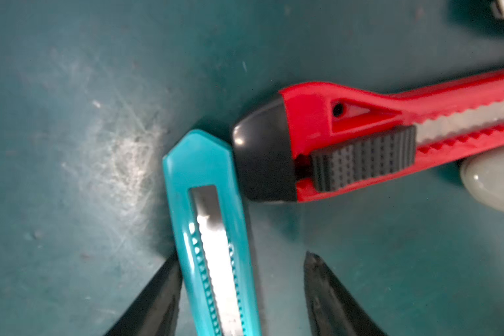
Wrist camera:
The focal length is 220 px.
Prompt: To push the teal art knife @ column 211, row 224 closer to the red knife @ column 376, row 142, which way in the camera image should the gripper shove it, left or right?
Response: right

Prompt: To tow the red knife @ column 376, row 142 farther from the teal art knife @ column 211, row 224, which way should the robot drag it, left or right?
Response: right

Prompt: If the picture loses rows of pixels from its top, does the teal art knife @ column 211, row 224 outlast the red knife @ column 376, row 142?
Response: yes

